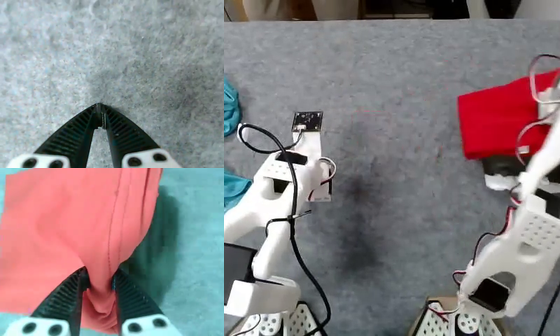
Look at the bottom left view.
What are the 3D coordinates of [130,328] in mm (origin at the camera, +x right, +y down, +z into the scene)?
(10, 37, 76)

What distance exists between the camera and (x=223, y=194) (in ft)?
0.71

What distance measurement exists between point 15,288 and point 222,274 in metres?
0.30

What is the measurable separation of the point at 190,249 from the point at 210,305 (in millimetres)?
97

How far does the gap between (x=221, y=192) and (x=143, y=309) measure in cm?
21.7

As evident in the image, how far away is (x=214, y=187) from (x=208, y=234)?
64mm

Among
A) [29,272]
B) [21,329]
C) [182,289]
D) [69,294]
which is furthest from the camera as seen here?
[182,289]

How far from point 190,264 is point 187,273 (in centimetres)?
1.5

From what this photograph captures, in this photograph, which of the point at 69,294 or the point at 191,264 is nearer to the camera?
the point at 69,294

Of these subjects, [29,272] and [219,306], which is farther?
[219,306]

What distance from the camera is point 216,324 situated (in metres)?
0.26

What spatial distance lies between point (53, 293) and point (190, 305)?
22.5 centimetres

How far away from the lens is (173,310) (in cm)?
24.6

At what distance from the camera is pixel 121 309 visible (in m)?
0.09

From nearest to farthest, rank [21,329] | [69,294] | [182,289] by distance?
[21,329]
[69,294]
[182,289]

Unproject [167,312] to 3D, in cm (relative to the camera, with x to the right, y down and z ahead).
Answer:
(8.9, 9.7, 24.8)

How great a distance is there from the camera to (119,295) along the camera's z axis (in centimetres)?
10.1

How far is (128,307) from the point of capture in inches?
3.54

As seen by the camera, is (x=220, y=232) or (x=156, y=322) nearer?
(x=156, y=322)

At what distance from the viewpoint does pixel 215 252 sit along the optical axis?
0.23m

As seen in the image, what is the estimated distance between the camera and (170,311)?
0.25 metres

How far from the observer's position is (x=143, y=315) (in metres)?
0.08

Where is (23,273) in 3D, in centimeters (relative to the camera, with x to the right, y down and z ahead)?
(-11.3, 3.1, 21.0)
